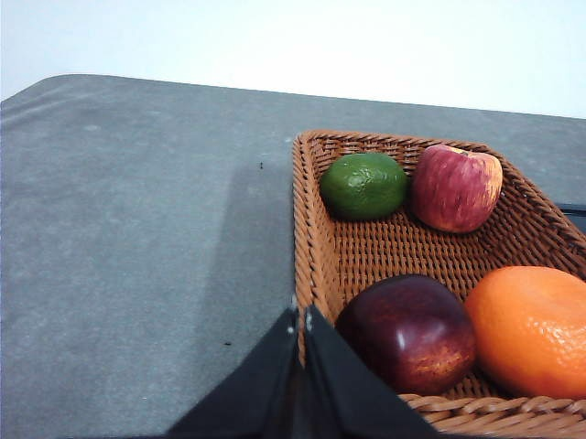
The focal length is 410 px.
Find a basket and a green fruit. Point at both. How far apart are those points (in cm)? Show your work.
Basket: at (342, 256), depth ≈ 32.3 cm
Green fruit: at (363, 187), depth ≈ 33.7 cm
Gap across the image ≈ 5.8 cm
Depth gap = 33.7 - 32.3 = 1.4 cm
Straight-line distance = √(gap across the image² + depth gap²) = √(5.8² + 1.4²) = 6.0 cm
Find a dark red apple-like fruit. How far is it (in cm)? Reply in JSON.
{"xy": [406, 325], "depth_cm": 19.3}
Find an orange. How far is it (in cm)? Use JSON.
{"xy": [526, 310], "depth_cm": 21.1}
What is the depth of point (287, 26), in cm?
64.7
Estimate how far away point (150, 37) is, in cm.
64.9
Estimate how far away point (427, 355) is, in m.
0.189
